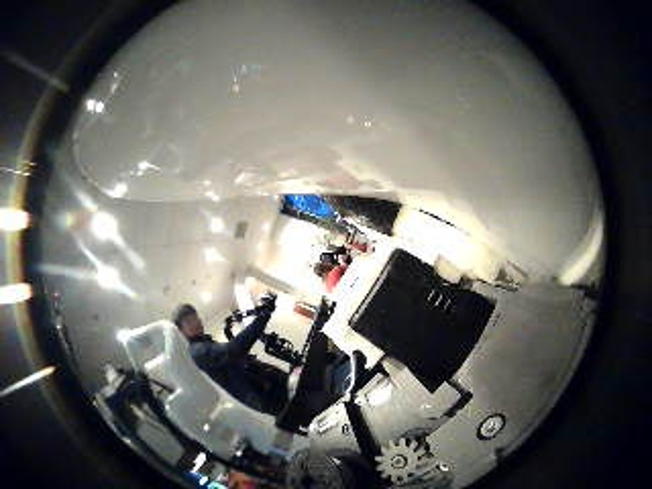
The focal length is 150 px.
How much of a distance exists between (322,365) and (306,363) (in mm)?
79

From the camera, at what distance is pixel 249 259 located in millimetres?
5192

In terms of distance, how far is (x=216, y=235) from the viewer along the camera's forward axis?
3.613 metres

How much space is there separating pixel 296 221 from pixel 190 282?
4.282 meters

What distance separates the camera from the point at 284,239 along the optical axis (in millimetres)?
5999

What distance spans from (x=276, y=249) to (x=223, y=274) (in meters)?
2.274

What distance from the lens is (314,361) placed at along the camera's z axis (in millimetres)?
578

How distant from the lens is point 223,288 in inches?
162.41

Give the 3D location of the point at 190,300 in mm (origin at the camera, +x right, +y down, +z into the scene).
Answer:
(-3470, 1531, 2980)

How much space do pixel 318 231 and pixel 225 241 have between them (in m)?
3.365

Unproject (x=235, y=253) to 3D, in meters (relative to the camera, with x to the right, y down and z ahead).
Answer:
(-2.841, 0.399, 4.435)

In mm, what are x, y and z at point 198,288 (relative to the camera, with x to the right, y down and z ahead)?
(-3354, 1252, 3243)

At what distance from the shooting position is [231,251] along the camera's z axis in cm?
425.0

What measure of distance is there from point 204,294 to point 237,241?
6.087ft

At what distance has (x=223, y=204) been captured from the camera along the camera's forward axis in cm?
356.5

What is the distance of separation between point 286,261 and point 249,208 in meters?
2.383

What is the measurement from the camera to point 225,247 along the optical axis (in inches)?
156.75

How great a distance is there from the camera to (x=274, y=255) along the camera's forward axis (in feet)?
19.239
